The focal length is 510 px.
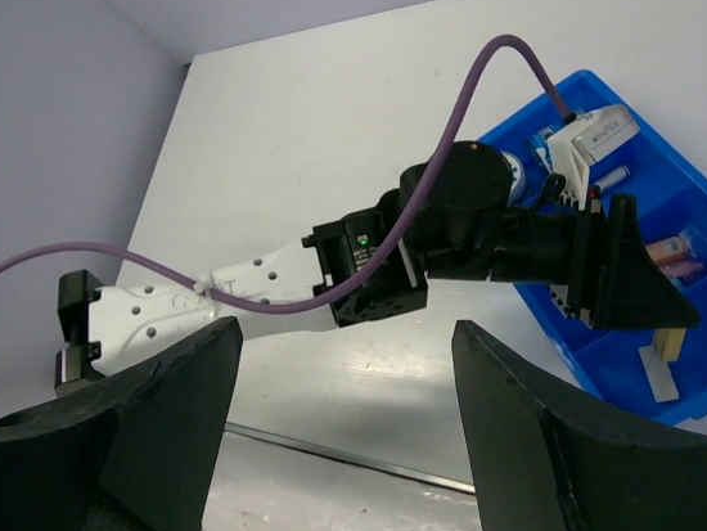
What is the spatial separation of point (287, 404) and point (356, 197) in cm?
30.7

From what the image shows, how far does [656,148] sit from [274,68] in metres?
0.675

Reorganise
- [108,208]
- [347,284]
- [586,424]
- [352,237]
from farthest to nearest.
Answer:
[108,208], [352,237], [347,284], [586,424]

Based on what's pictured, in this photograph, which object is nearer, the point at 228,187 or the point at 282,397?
the point at 282,397

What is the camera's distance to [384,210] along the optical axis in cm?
38.2

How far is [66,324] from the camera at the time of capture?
38.5 centimetres

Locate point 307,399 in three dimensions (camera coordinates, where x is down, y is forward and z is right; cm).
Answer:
(17.6, 66.6, -6.0)

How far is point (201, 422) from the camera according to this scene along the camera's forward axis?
11.6 centimetres

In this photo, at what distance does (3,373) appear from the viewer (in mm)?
819

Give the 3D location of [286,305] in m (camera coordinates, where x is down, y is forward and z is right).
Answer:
(0.028, 0.353, -0.047)

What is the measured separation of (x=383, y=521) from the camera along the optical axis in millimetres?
563

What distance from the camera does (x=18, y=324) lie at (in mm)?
838

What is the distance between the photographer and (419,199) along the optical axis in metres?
0.305

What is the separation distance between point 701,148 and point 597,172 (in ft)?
0.368

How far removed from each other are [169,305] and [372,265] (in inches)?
6.19

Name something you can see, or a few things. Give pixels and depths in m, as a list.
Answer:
- grey block (657, 374): 0.478 m

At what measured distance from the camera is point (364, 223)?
14.98 inches
